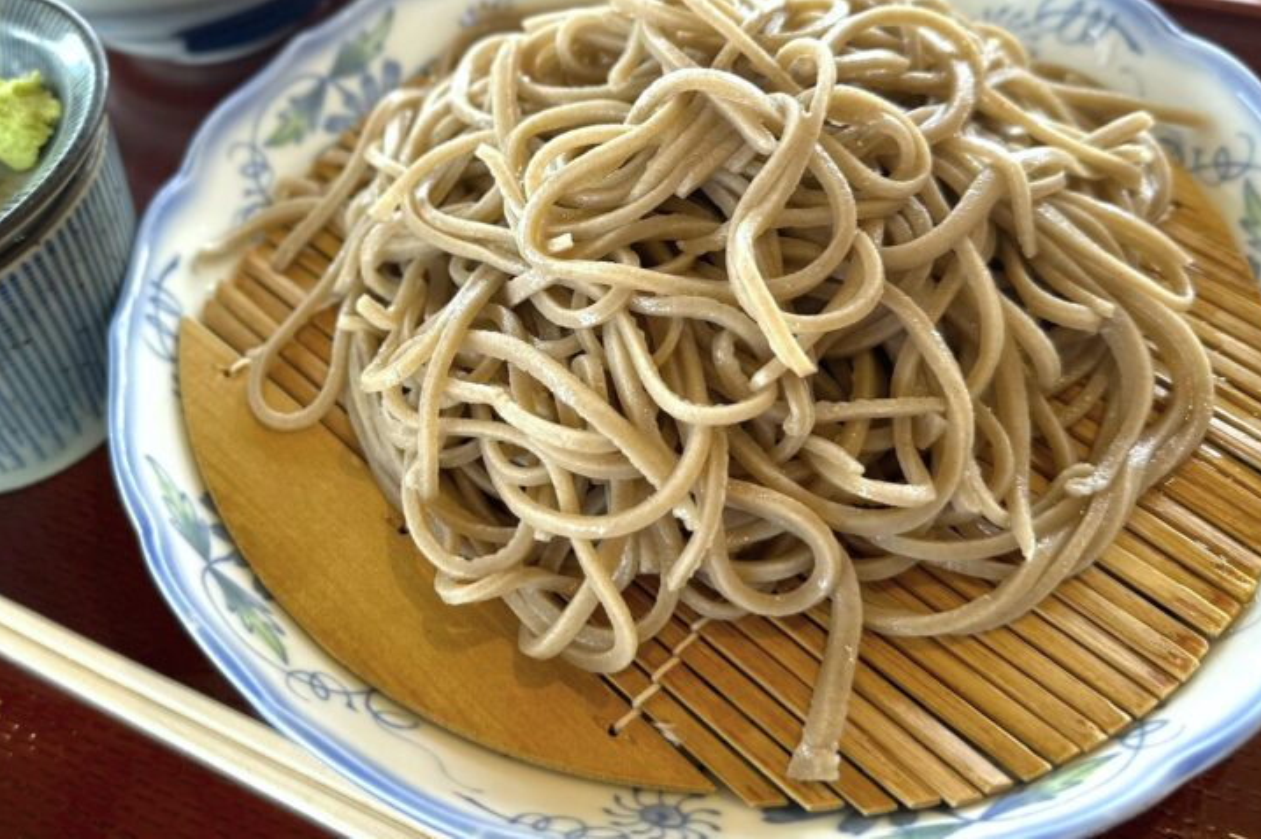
Question: Does the camera see point [306, 141] from a shorter distance than point [931, 595]? Return JSON.
Answer: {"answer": false}

Question: Length of the straight line joining the buckwheat noodle near [756, 315] and the bamboo draining mat near [987, 674]? I need it in centimeters. Return JSON.
Answer: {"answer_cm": 6.9}

Question: Need the camera-distance difference: point [253, 257] minus the buckwheat noodle near [756, 315]. I need it in centimeters. Return JSON.
Answer: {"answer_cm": 7.6}

Question: In the actual world, point [931, 595] is how far from point [617, 206]? I need it in centimeters. Return JSON.
Answer: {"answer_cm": 8.7}

Question: Checking: how far is the bamboo draining mat from my camera right now? I need it in centimeters. Return JSON.
Answer: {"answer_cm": 24.5}

Question: Range to point [617, 206]? I need it in centimeters. Return JSON.
Answer: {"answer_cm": 27.4}

Question: Let me check the distance from point [253, 257] to point [306, 141]. I need it in centimeters. Return JSON.
Answer: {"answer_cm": 3.3}

